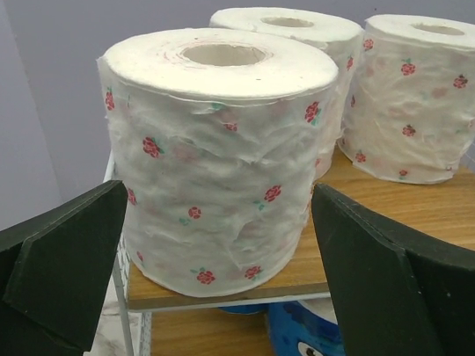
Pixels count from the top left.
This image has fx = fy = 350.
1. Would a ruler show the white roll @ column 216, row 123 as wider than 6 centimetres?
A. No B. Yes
B.
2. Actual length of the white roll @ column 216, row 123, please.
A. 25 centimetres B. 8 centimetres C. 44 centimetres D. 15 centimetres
D.
